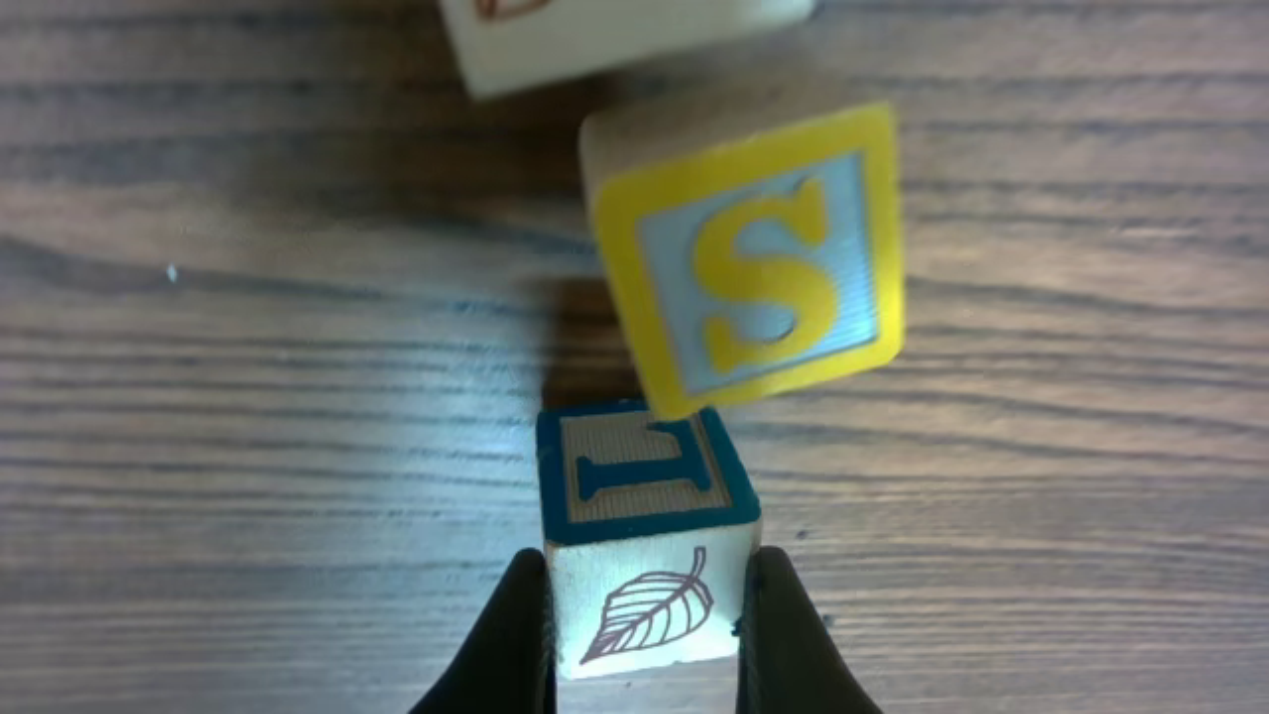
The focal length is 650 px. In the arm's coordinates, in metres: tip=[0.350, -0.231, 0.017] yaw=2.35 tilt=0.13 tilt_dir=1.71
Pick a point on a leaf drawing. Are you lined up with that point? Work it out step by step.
Leaf drawing: pixel (659, 605)
Where the gripper would land: (630, 586)
Error right in the picture ≈ 0.003 m
Error up in the picture ≈ 0.006 m, ignoring height (the point only appears below the landing spot because of the viewpoint)
Picture right, in the arm's axes = (cos(yaw), sin(yaw)) = (cos(2.35), sin(2.35)) = (-0.703, 0.711)
Picture up, in the arm's axes = (-sin(yaw), cos(yaw)) = (-0.711, -0.703)
Move = error right × picture right + error up × picture up = 0.003 × (-0.703, 0.711) + 0.006 × (-0.711, -0.703) = (-0.006, -0.002) m
Target = tip + move = (0.350, -0.231) + (-0.006, -0.002) = (0.344, -0.233) m
Distance to move = √((-0.006)² + (-0.002)²) = 0.006 m
Lined up (within 0.02 m)? 0.006 < 0.02, so yes
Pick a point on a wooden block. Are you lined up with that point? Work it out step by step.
Wooden block: pixel (649, 502)
Where the gripper would land: (630, 586)
Error right in the picture ≈ 0.003 m
Error up in the picture ≈ 0.018 m
Picture right, in the arm's axes = (cos(yaw), sin(yaw)) = (cos(2.35), sin(2.35)) = (-0.703, 0.711)
Picture up, in the arm's axes = (-sin(yaw), cos(yaw)) = (-0.711, -0.703)
Move = error right × picture right + error up × picture up = 0.003 × (-0.703, 0.711) + 0.018 × (-0.711, -0.703) = (-0.015, -0.011) m
Target = tip + move = (0.350, -0.231) + (-0.015, -0.011) = (0.335, -0.242) m
Distance to move = √((-0.015)² + (-0.011)²) = 0.019 m
Lined up (within 0.02 m)? 0.019 < 0.02, so yes
